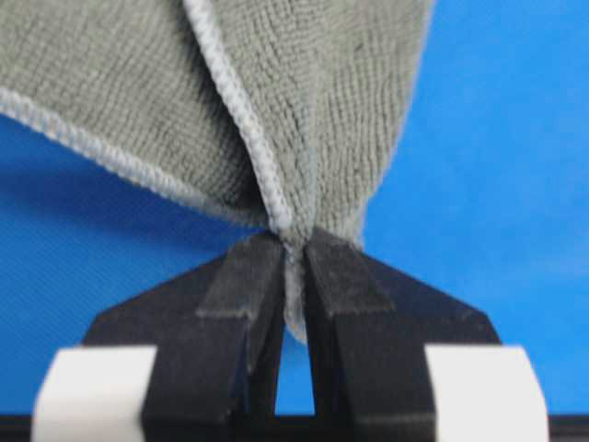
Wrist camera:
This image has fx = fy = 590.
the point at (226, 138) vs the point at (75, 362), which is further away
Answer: the point at (226, 138)
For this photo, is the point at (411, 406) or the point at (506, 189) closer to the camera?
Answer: the point at (411, 406)
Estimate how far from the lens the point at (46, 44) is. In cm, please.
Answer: 16.0 centimeters
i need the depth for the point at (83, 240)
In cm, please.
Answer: 16.5 centimeters
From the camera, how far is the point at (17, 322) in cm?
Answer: 16.7 centimeters
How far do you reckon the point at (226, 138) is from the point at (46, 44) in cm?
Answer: 5.5 centimeters
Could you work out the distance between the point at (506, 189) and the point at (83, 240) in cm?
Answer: 12.8 centimeters
